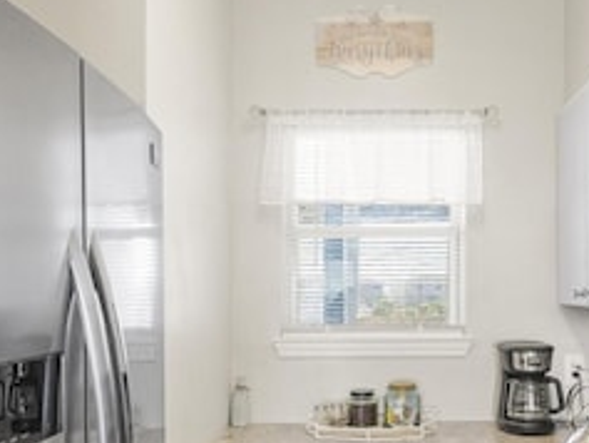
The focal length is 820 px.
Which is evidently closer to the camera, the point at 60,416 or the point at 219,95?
the point at 60,416

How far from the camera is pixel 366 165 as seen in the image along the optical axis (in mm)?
3178

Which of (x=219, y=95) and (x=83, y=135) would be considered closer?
(x=83, y=135)

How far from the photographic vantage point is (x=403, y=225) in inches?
126

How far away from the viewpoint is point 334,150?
3.20 metres

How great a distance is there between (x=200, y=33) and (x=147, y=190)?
3.72 feet

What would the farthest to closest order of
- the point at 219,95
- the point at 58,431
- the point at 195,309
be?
1. the point at 219,95
2. the point at 195,309
3. the point at 58,431

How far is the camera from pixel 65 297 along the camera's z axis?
118 centimetres

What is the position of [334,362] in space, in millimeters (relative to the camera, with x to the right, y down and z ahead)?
(161, 545, 3148)

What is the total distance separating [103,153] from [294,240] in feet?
6.09

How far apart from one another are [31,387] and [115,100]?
1.85ft

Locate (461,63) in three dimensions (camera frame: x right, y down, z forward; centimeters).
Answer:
(66, -61, 321)

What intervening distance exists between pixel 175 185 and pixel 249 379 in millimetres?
1120

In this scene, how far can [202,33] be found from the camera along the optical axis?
272 centimetres

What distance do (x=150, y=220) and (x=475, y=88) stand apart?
6.18ft

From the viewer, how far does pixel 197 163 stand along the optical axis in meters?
2.61

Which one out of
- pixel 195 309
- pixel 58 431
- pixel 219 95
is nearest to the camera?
pixel 58 431

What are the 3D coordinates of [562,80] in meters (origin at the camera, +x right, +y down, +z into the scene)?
(1.06, -0.55, 3.17)

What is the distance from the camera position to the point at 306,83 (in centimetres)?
324

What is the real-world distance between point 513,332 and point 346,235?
2.47 feet

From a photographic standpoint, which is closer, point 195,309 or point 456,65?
point 195,309

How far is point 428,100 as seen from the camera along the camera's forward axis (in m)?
3.20

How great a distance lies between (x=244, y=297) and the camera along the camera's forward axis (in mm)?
3186
